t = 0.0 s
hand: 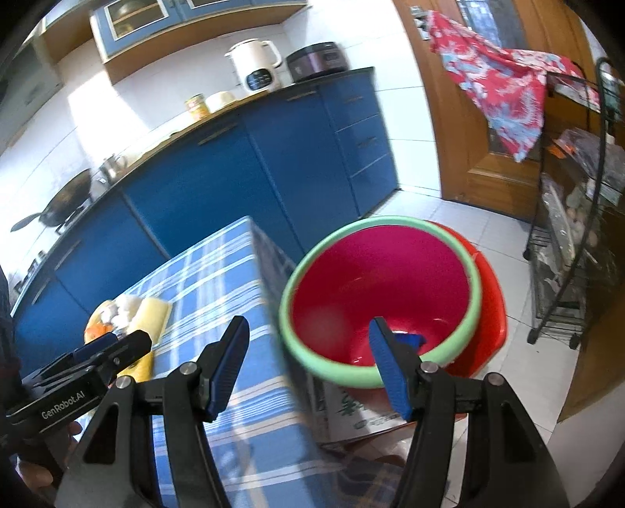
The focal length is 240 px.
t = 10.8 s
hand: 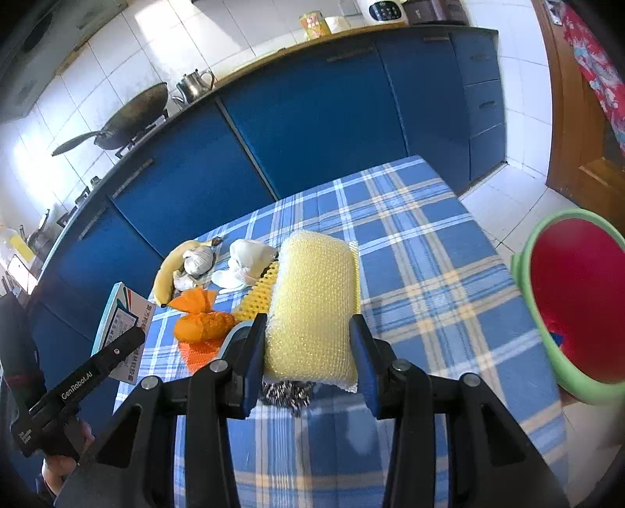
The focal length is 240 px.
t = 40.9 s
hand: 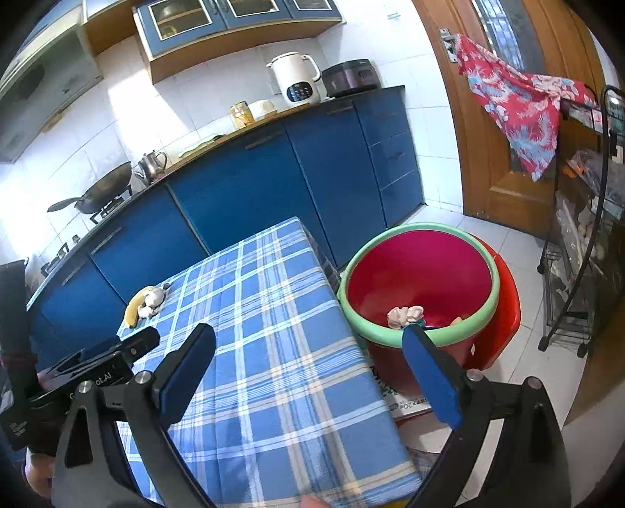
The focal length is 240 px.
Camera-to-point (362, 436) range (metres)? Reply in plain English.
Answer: Looks like 0.164 metres.
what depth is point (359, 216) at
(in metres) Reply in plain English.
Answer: It's about 1.146 metres away.
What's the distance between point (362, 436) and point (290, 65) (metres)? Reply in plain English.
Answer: Looks like 1.220 metres.
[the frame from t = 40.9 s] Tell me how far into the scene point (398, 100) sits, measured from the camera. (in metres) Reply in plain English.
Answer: It's about 1.048 metres away.
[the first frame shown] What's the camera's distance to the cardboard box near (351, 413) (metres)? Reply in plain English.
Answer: Maybe 0.366 metres.
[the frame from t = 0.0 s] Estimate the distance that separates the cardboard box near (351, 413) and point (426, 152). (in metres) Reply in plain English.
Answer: About 1.237 metres apart.
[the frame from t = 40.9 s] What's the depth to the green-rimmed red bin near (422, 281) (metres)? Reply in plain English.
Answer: Its depth is about 0.447 metres.
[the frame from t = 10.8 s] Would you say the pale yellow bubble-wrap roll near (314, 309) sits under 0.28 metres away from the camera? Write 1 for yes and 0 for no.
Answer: 1
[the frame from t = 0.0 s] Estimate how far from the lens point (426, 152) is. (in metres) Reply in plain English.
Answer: Estimated at 1.083 metres.
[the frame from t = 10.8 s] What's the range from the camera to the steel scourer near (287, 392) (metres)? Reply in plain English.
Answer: 0.167 metres, roughly.
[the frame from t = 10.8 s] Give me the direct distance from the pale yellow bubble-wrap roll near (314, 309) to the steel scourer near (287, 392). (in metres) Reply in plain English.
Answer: I'd say 0.100 metres.
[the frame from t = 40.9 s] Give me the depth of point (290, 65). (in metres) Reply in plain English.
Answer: The depth is 0.819 metres.
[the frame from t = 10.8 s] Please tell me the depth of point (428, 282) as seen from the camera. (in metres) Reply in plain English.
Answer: I'd say 0.201 metres.
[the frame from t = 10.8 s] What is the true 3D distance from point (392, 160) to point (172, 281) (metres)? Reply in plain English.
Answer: 0.715 metres
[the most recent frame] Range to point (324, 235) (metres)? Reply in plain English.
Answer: Maybe 1.068 metres.
